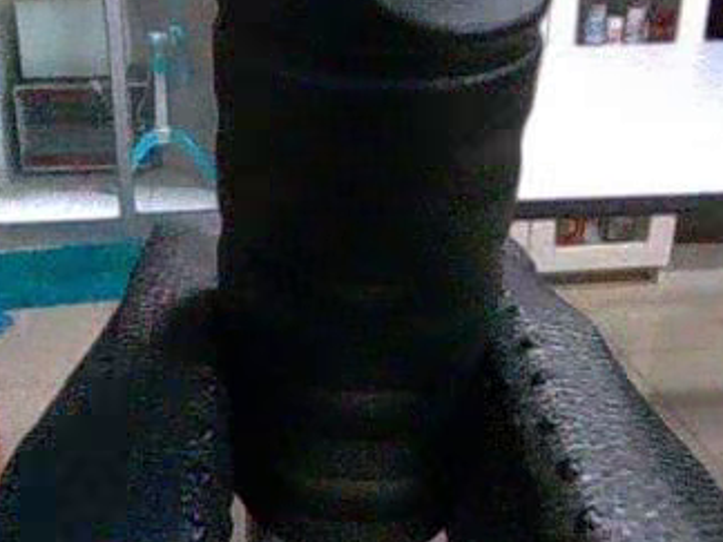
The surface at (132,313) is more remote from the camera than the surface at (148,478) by 0.021 m.
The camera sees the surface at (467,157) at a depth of 0.064 m.
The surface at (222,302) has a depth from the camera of 0.080 m.
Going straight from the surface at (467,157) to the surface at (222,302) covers 0.027 m.
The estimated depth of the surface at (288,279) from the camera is 0.069 m.
